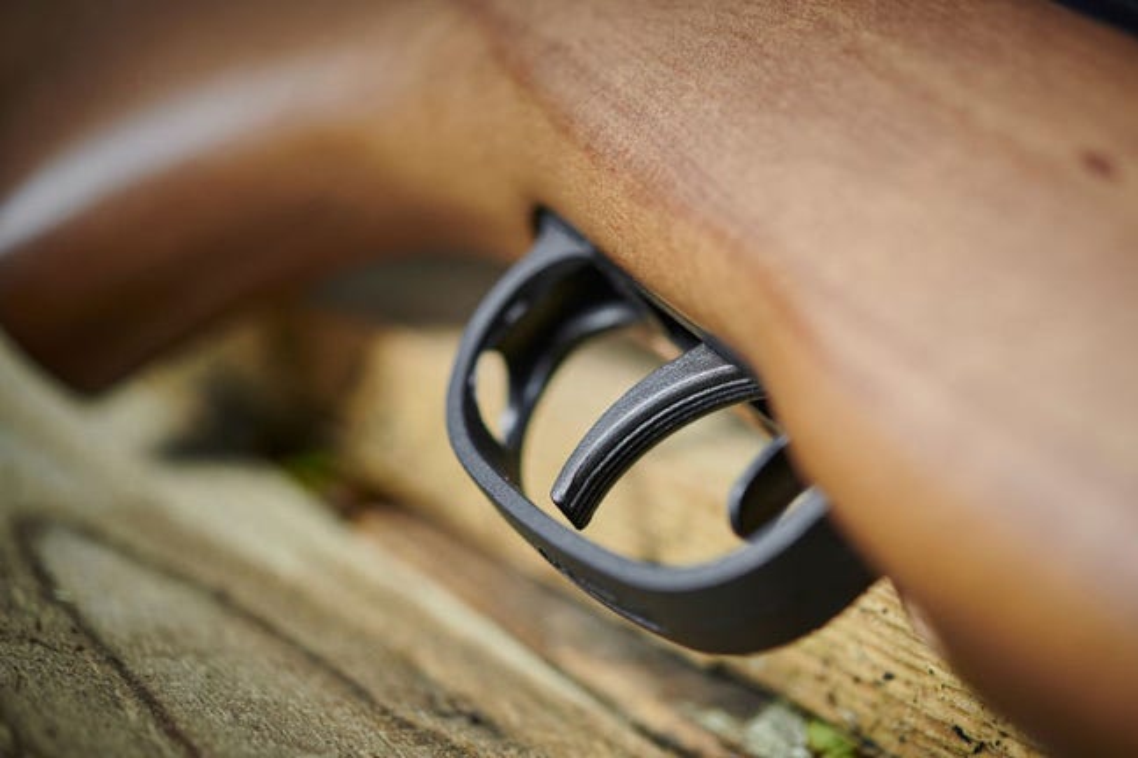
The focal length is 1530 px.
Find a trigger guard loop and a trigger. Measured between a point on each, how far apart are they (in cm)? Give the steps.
Trigger guard loop: at (626, 586), depth ≈ 18.8 cm
Trigger: at (647, 425), depth ≈ 20.1 cm
Gap across the image ≈ 2.0 cm
Depth gap = 20.1 − 18.8 = 1.3 cm
Straight-line distance = √(gap across the image² + depth gap²) = √(2.0² + 1.3²) = 2.4 cm
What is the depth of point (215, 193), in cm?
27.6
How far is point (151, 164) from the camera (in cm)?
27.6
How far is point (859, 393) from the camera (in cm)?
15.9
